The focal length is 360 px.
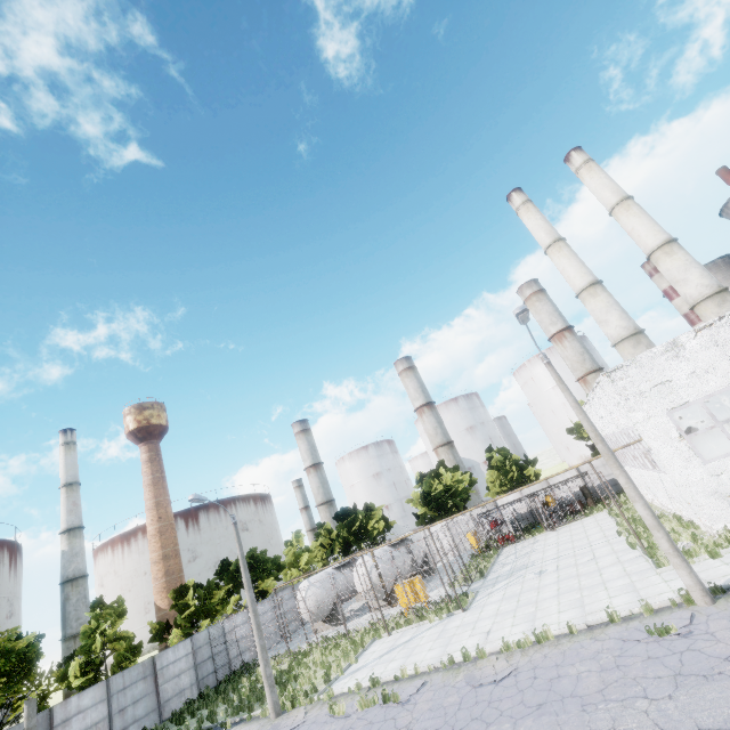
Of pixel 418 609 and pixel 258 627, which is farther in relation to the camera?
pixel 418 609

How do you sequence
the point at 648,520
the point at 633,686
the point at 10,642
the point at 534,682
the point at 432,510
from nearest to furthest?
the point at 633,686, the point at 534,682, the point at 648,520, the point at 10,642, the point at 432,510

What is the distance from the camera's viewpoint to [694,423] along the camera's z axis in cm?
2780

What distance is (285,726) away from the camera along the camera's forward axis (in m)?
15.0

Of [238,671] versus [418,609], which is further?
[238,671]

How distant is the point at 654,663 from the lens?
9.33m

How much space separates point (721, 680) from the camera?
7.89 m

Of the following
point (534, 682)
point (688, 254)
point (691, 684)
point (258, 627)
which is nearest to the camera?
point (691, 684)

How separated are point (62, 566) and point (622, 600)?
95.5m

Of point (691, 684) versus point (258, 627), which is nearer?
point (691, 684)

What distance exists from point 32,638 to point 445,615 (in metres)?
23.3

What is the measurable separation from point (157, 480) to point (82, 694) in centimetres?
5014

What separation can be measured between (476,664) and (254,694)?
1368 cm

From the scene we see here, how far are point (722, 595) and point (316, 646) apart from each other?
2225 centimetres

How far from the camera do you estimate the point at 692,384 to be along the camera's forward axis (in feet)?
53.8

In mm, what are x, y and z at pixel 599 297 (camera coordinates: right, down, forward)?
(22958, -6647, 35750)

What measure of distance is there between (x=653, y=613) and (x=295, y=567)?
38822 mm

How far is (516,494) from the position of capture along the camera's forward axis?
125 feet

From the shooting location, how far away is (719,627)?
962cm

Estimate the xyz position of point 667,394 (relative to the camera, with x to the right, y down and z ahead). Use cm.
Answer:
(1388, 133, 1673)

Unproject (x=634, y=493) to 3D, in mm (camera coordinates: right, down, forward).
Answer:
(8944, 4254, 12102)

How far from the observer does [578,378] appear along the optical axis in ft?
254

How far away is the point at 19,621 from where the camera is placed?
74.1m
